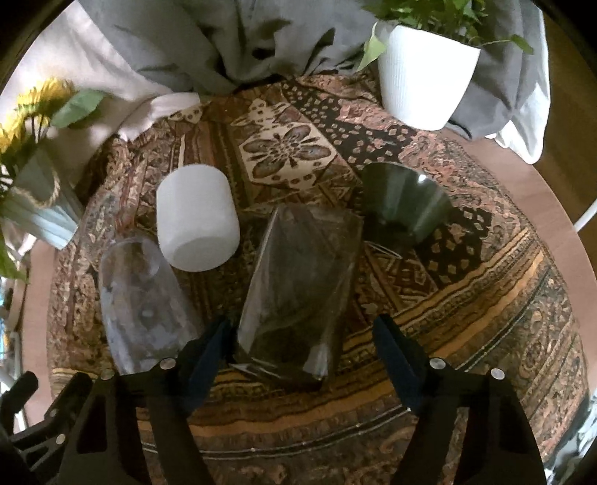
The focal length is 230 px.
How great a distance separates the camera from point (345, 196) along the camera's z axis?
210 millimetres

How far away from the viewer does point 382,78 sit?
0.779ft

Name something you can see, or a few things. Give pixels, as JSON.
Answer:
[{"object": "dark glass", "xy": [299, 295]}]

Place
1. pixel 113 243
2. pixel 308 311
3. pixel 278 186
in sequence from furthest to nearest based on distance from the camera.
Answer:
1. pixel 278 186
2. pixel 113 243
3. pixel 308 311

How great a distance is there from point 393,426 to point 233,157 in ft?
1.03

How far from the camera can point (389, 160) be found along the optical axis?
0.757ft

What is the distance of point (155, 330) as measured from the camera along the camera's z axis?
0.337 feet

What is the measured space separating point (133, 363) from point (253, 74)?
0.40 metres

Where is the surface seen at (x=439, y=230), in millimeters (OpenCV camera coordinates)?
(127, -23, 184)

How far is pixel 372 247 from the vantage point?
182mm

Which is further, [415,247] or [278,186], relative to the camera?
[278,186]

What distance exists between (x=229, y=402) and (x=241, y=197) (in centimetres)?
18.5

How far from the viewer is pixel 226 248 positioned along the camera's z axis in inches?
6.45

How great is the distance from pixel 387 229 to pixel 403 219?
1.4 cm

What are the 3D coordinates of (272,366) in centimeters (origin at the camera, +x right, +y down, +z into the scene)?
(-1.3, 5.0, 9.4)

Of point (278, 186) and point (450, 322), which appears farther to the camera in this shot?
point (278, 186)

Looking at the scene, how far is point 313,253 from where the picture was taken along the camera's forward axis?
4.70 inches

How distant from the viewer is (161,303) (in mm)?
118
